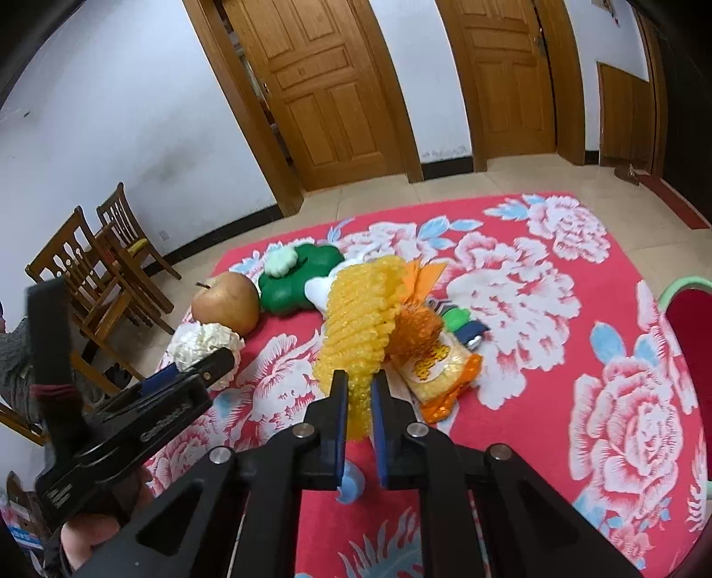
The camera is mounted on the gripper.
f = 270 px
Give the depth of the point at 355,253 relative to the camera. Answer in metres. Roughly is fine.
Approx. 0.30 metres.
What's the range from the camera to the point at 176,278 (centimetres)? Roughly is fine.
Approx. 177 centimetres.
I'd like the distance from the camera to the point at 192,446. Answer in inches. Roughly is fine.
Approx. 7 inches.
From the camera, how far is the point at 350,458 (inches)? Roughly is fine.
Approx. 6 inches.
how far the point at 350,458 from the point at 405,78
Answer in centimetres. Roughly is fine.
Approx. 170 centimetres.
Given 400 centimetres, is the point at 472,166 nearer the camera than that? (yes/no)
Yes.
